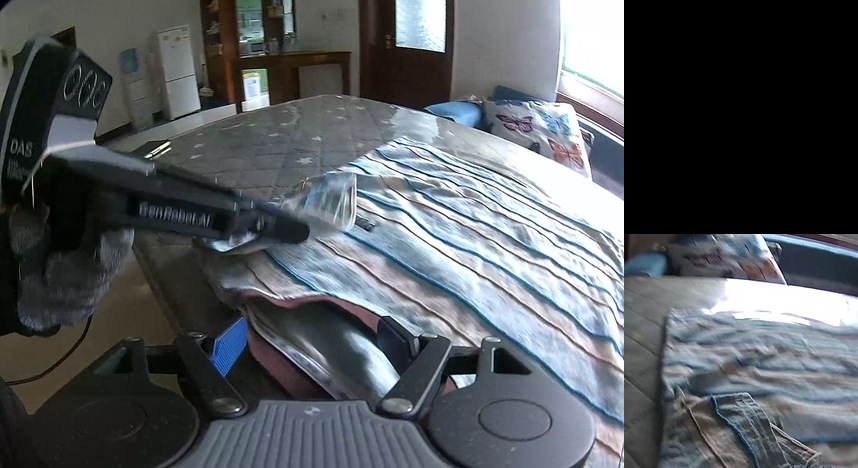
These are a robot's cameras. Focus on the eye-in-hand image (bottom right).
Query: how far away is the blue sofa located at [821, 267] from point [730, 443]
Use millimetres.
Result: 1973 mm
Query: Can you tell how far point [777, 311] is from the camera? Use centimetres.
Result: 52.6 cm
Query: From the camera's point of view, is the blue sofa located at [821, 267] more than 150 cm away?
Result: Yep
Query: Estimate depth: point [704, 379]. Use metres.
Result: 0.275 m
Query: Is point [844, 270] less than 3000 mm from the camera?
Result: Yep
